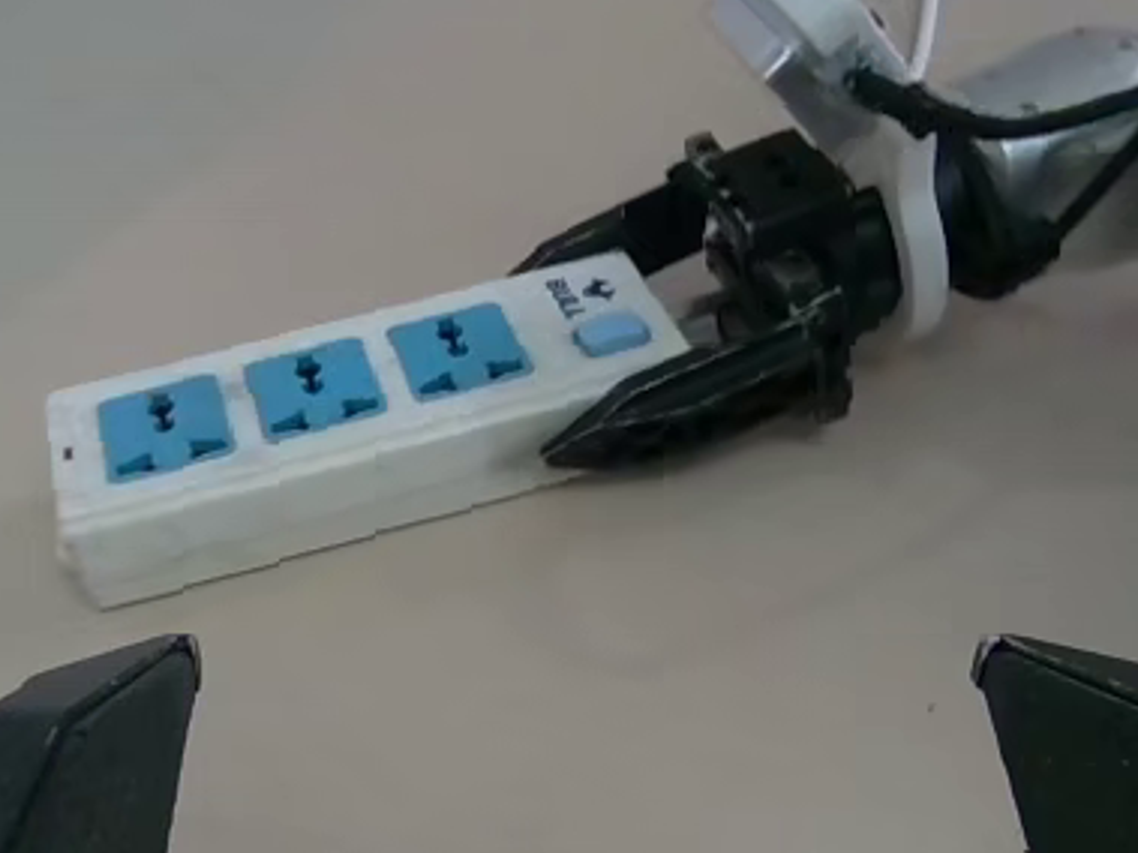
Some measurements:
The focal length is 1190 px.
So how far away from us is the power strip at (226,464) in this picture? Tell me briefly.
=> From the lens, the power strip at (226,464) is about 30.1 centimeters away.
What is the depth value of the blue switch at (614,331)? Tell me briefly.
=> Seen from the camera, the blue switch at (614,331) lies at a depth of 31.9 centimeters.
